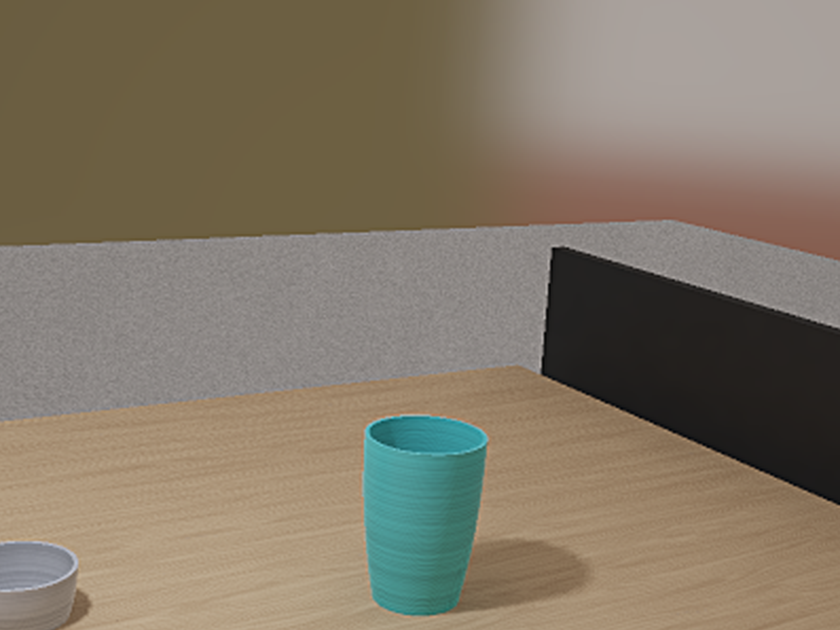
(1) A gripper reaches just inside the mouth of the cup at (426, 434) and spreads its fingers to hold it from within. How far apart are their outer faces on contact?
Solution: Approximately 83 mm.
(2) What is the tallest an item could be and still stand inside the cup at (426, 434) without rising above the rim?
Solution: Approximately 123 mm.
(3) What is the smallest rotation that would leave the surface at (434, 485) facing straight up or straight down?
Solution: Approximately 88°.
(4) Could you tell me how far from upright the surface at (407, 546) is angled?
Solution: Approximately 6°.
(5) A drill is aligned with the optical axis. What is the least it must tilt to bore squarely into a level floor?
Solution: Approximately 77°.
